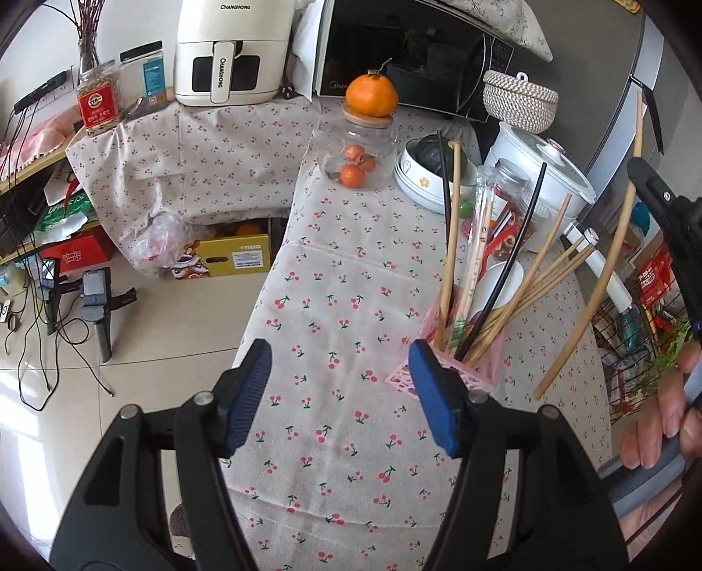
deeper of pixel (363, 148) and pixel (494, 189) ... pixel (363, 148)
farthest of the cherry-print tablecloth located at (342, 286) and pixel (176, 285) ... pixel (176, 285)
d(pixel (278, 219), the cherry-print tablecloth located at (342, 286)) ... 39.1 cm
